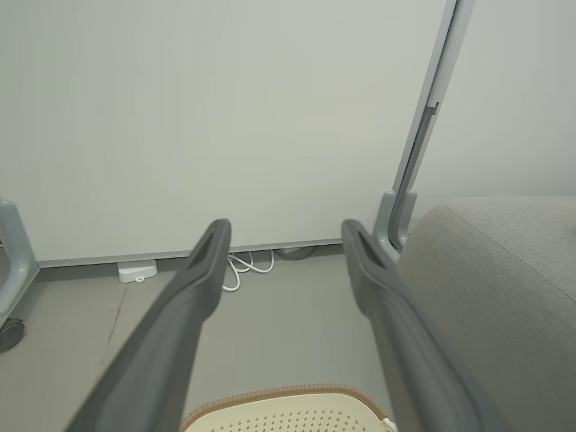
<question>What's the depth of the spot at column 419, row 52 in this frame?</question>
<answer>Its depth is about 67.6 cm.</answer>
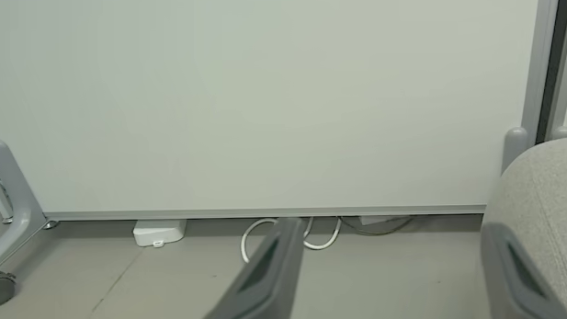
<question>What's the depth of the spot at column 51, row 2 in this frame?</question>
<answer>Its depth is about 80.7 cm.</answer>
